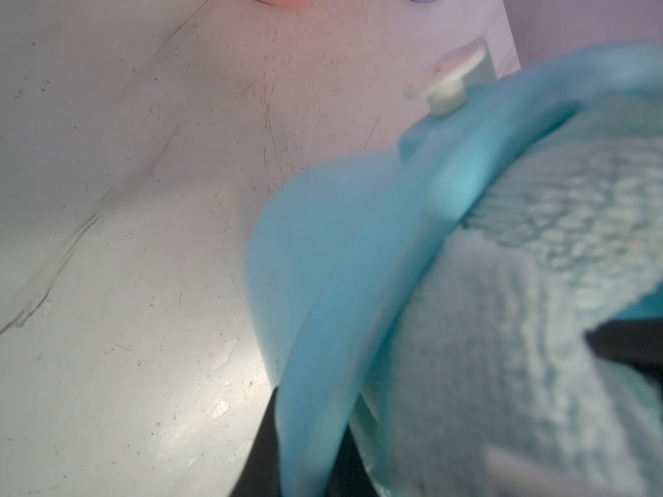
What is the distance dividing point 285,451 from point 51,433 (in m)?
0.261

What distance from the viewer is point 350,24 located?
13.31 inches

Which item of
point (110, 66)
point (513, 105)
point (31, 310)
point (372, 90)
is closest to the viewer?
point (513, 105)

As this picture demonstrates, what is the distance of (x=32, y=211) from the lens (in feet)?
0.639

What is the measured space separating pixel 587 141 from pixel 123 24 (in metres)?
0.329

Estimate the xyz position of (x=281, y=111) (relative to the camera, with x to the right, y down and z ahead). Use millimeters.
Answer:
(-54, -137, 293)

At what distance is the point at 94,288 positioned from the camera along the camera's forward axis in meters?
0.213

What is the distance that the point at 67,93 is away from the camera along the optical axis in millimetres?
206

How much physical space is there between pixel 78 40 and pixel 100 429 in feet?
0.985

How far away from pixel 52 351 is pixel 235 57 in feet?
0.953

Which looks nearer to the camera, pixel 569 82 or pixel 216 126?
pixel 569 82

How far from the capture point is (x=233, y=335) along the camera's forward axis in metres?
0.265

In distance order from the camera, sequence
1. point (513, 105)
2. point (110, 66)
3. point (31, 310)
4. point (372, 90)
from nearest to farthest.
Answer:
point (513, 105), point (31, 310), point (110, 66), point (372, 90)

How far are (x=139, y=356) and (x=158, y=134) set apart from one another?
183 millimetres

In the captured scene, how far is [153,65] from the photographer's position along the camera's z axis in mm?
236

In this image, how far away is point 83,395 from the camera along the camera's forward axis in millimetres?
209

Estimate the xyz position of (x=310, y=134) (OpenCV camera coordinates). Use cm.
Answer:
(-2.5, -11.9, 30.8)

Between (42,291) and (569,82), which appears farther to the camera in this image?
(42,291)

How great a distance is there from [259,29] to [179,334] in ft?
0.974

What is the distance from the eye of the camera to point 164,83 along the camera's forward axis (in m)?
0.240

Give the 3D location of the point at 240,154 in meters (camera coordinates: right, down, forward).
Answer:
(-0.092, -0.088, 0.271)

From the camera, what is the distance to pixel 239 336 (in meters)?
0.268
